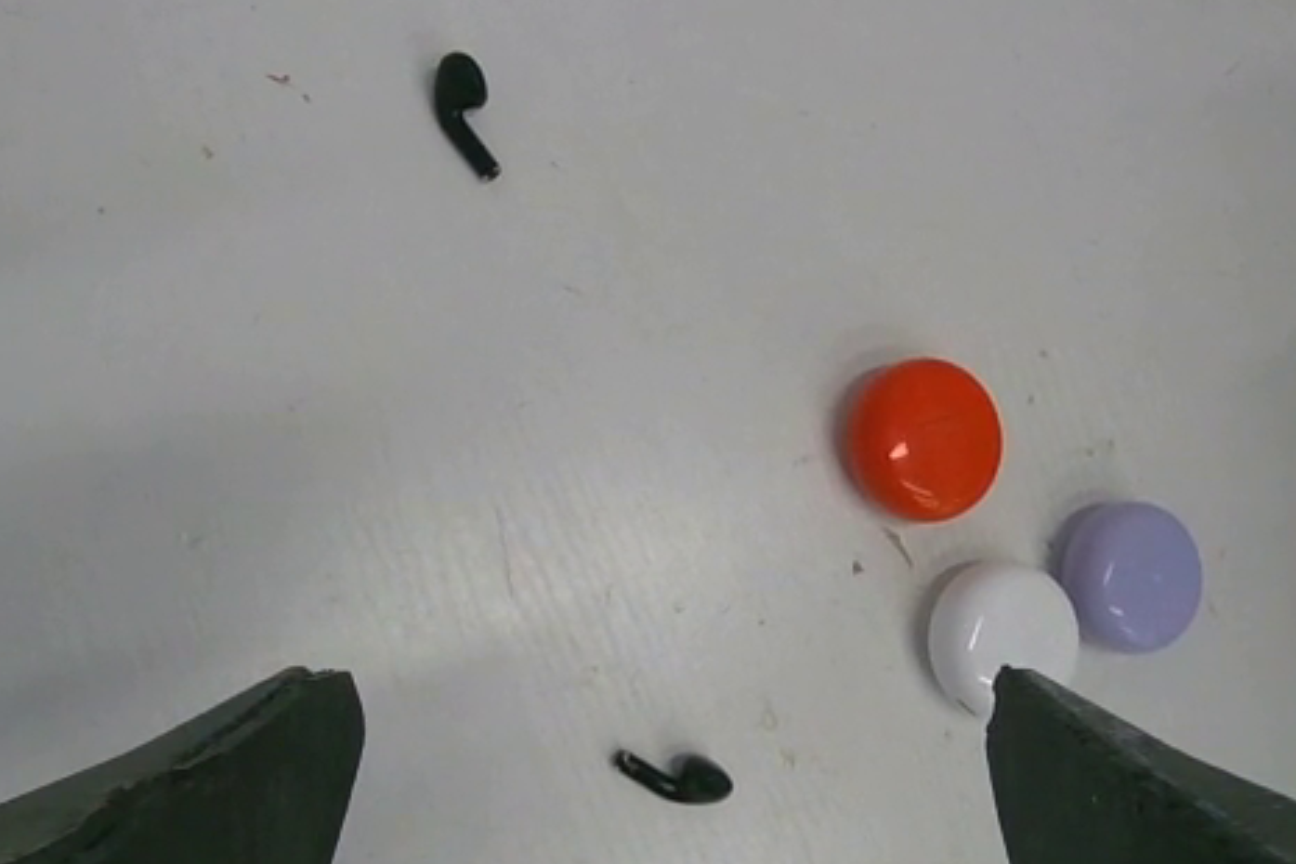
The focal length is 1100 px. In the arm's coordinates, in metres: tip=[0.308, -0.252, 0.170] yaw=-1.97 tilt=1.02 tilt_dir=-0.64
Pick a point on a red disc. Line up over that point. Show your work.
Red disc: at (926, 436)
Going straight down, the gripper lands at: (463, 678)
Gap right in the image ~ 0.129 m
Gap up in the image ~ 0.072 m
Image right, in the arm's axes = (cos(yaw), sin(yaw)) = (cos(-1.97), sin(-1.97)) = (-0.389, -0.921)
Image up, in the arm's axes = (-sin(yaw), cos(yaw)) = (0.921, -0.389)
Move = gap right * image right + gap up * image up = 0.129 * (-0.389, -0.921) + 0.072 * (0.921, -0.389) = (0.016, -0.147) m
Target = tip + move = (0.308, -0.252) + (0.016, -0.147) = (0.324, -0.399) m
Distance to move = sqrt(0.016**2 + (-0.147)**2) = 0.148 m
Lined up to begin with (within 0.02 m)? 0.148 >= 0.02, so no
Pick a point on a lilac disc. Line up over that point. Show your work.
Lilac disc: at (1130, 561)
Going straight down, the gripper lands at: (463, 678)
Gap right in the image ~ 0.204 m
Gap up in the image ~ 0.038 m
Image right, in the arm's axes = (cos(yaw), sin(yaw)) = (cos(-1.97), sin(-1.97)) = (-0.389, -0.921)
Image up, in the arm's axes = (-sin(yaw), cos(yaw)) = (0.921, -0.389)
Move = gap right * image right + gap up * image up = 0.204 * (-0.389, -0.921) + 0.038 * (0.921, -0.389) = (-0.044, -0.203) m
Target = tip + move = (0.308, -0.252) + (-0.044, -0.203) = (0.264, -0.455) m
Distance to move = sqrt((-0.044)**2 + (-0.203)**2) = 0.208 m
Lined up to begin with (within 0.02 m)? 0.208 >= 0.02, so no
